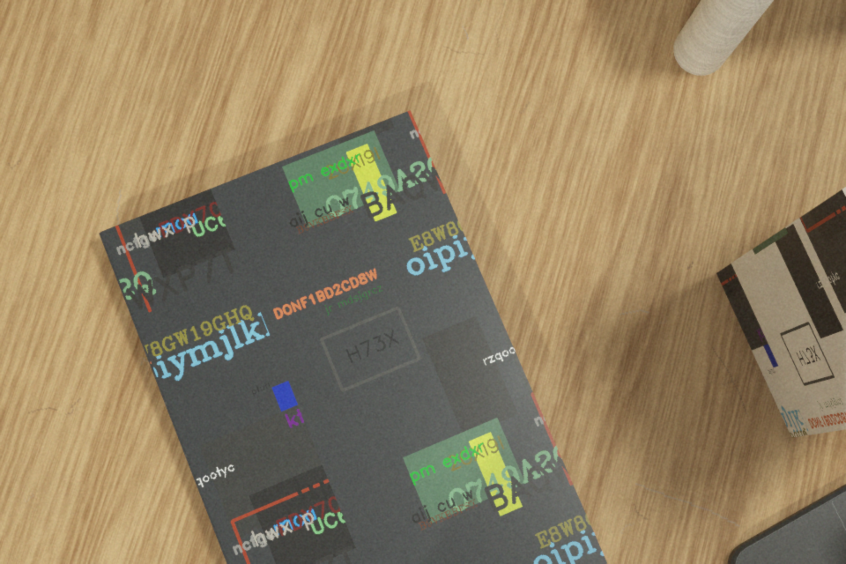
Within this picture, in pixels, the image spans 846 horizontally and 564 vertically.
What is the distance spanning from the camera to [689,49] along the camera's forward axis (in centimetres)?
55.0

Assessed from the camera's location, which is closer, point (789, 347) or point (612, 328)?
point (789, 347)

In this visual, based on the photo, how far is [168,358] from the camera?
0.522 m

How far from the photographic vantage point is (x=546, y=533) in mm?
515

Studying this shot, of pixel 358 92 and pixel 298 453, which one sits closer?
pixel 298 453

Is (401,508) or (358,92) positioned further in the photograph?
(358,92)

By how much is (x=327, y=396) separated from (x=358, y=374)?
1.6 centimetres

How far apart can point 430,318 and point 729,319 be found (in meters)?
0.134

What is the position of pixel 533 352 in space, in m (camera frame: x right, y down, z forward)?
(0.049, 0.031, 0.543)

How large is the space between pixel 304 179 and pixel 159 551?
0.558 feet

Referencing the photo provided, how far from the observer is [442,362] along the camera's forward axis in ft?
1.726

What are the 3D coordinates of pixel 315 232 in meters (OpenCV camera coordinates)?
(-0.046, -0.022, 0.534)

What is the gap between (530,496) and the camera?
51.8cm

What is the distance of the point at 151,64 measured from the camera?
0.559 meters

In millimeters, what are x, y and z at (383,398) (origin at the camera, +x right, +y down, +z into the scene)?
(-17, 49, 522)

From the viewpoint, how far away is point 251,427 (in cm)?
51.8

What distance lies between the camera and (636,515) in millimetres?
532

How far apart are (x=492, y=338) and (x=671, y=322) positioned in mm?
83

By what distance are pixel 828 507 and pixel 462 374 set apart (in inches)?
6.56

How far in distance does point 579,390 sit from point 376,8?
0.197 m

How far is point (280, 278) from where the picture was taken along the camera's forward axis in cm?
52.9
